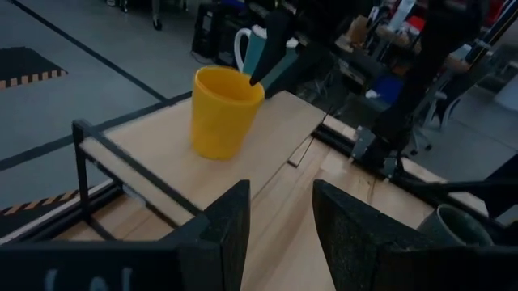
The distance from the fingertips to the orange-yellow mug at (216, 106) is 20.0 cm.
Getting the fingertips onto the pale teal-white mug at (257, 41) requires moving 1.7 cm to the left, 7.5 cm up and 40.5 cm forward.
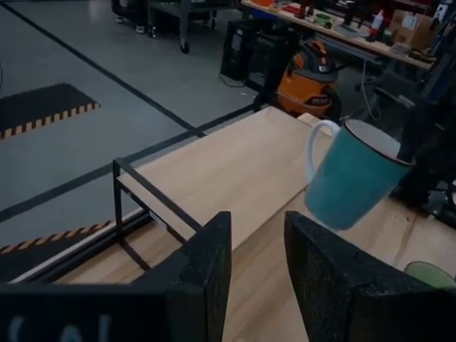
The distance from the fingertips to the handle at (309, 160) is 43.5 cm.
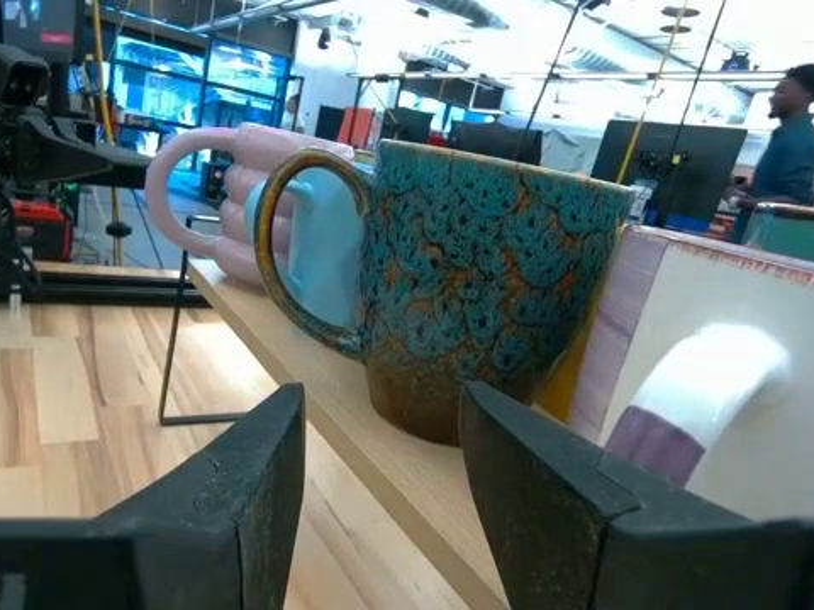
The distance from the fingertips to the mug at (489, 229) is 10.3 cm.
